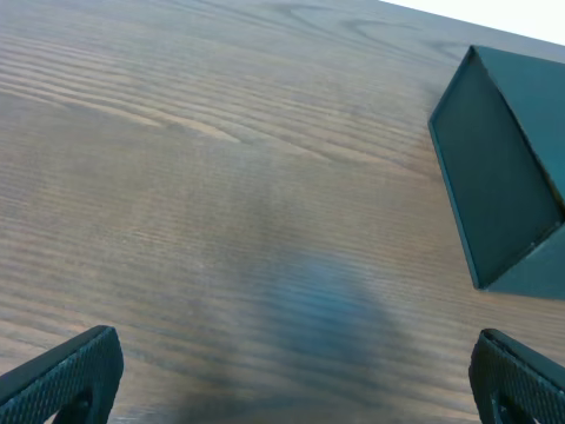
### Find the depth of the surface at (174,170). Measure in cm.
27.7 cm

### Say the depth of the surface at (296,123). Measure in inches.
13.0 in

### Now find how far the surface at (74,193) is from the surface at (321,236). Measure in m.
0.165 m

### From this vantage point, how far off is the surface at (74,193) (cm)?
25.2 cm

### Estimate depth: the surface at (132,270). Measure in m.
0.225 m

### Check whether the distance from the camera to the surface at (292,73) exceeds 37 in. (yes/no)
no

